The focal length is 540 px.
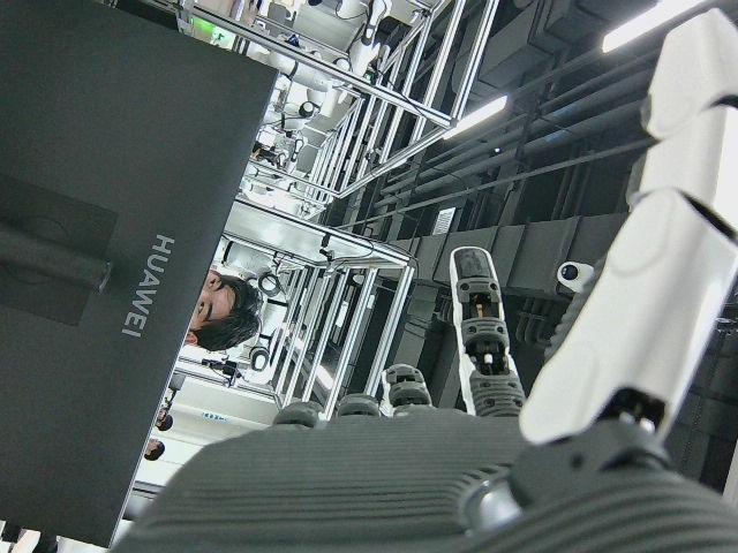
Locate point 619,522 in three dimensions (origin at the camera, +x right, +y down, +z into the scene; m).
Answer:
(0.031, 0.030, 0.067)

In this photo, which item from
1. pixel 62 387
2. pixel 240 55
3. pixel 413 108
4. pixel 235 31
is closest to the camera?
pixel 62 387

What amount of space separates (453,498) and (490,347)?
0.374ft

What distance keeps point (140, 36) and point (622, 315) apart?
23.98 inches

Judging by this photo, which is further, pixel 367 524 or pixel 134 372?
pixel 134 372

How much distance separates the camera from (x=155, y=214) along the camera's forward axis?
54.7 cm

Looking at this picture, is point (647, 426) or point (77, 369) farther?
point (77, 369)

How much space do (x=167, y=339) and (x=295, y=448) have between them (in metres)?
0.497

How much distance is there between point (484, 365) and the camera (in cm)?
18.5

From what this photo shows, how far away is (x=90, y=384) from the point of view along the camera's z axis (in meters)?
0.529

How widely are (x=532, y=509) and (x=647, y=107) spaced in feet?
0.257

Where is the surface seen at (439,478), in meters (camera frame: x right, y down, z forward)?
(0.011, 0.031, 0.083)

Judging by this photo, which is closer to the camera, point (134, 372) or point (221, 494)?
point (221, 494)

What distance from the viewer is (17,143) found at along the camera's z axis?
527mm

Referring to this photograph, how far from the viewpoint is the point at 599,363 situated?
0.264ft

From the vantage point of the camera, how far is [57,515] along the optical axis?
523 millimetres

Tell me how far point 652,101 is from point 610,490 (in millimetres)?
74

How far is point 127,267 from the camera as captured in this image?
539 mm

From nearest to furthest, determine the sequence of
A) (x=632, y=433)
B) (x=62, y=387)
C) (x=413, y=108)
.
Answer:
(x=632, y=433) → (x=62, y=387) → (x=413, y=108)

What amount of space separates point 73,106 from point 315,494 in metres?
0.582

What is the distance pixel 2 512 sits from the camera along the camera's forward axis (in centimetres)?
51.4

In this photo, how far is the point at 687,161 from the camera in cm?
8.8

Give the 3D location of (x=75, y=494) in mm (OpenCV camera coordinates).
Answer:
(-292, 212, 526)
